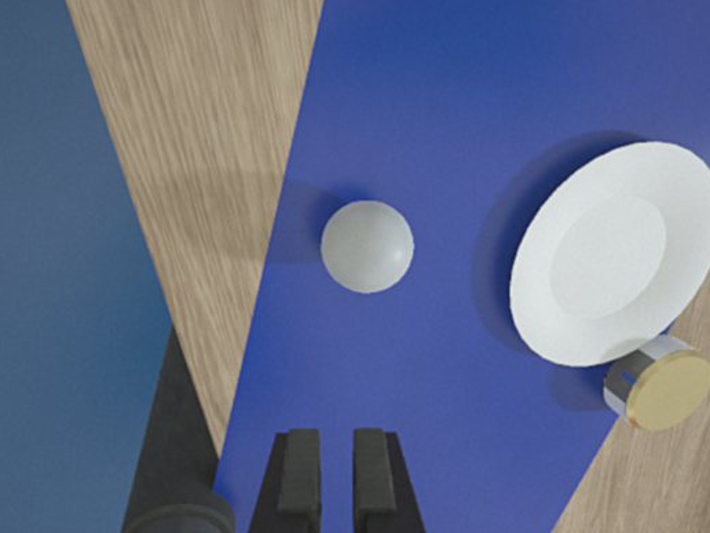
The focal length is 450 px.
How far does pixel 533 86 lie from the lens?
302mm

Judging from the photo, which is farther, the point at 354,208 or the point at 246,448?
the point at 246,448

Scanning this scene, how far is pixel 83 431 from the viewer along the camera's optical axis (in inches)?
44.92

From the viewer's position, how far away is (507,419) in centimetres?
40.9

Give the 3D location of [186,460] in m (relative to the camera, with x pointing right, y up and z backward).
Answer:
(-0.144, -0.166, -0.372)

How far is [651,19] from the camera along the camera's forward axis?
30.6 centimetres

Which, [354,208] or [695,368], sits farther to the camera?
[695,368]

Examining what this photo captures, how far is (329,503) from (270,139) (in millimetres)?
313

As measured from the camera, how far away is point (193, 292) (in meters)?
0.294

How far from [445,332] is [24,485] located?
135.7 centimetres

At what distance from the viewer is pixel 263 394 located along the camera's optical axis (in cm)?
33.5

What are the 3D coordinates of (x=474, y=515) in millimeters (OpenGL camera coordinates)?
(119, -251, -448)

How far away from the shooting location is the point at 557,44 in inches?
11.66

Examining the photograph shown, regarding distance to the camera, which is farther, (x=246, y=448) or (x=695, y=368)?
(x=695, y=368)

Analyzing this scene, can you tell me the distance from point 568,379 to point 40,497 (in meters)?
1.410

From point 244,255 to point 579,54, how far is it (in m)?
0.253

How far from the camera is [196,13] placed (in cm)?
24.0
